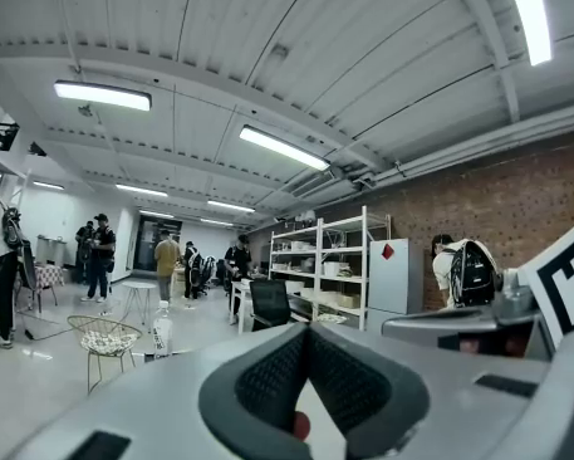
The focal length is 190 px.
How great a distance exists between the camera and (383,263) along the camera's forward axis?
2088 millimetres

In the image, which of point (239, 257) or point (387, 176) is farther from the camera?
point (239, 257)

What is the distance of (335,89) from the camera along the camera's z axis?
1629 mm

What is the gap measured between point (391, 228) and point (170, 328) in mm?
2960

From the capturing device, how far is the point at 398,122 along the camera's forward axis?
1.883 meters

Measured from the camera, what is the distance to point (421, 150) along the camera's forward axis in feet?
7.511

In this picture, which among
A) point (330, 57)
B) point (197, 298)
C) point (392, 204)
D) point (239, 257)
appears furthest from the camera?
point (197, 298)

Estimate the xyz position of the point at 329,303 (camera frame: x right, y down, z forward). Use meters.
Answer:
(0.625, 1.097, 2.659)

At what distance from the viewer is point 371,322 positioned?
6.792 feet

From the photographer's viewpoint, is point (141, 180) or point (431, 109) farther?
point (141, 180)

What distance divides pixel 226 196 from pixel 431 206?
4746 mm

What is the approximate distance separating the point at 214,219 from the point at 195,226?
646mm

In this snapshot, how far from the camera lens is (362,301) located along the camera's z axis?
2.201 metres

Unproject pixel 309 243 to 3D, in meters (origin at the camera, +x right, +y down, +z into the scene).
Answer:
(0.514, 0.302, 4.281)

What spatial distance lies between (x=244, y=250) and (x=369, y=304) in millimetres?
2442

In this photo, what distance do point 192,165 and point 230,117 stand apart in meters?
1.409

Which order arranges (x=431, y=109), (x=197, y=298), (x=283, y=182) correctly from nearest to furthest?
(x=431, y=109)
(x=283, y=182)
(x=197, y=298)

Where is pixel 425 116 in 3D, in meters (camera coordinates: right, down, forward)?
(1.578, -1.329, 1.671)

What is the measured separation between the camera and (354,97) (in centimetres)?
167.7

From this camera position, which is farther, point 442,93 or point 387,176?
point 387,176

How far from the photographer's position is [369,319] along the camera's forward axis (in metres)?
2.100

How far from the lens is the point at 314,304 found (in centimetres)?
294.9

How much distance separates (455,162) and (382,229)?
1.419 m
